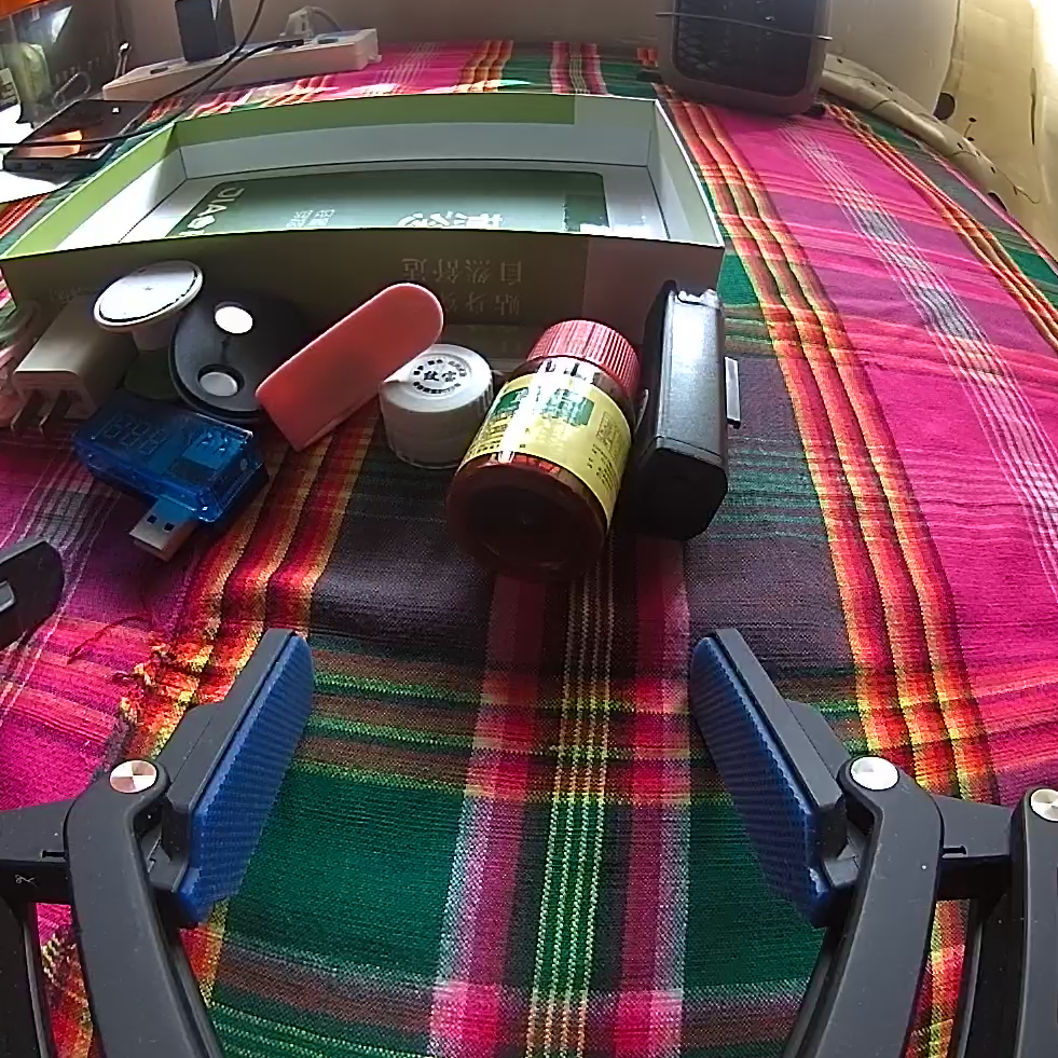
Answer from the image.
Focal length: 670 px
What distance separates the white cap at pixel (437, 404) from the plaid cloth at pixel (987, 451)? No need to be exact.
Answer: 6 inches
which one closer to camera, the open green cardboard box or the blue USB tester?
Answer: the blue USB tester
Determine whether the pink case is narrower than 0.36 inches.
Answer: nope
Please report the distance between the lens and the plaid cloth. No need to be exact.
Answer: 6 inches
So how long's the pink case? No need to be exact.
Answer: 2 inches
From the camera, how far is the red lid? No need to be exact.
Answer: 6 inches
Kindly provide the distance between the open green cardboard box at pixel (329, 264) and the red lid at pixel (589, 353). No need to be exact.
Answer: 3 inches
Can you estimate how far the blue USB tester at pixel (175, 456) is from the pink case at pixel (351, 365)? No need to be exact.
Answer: 2 inches
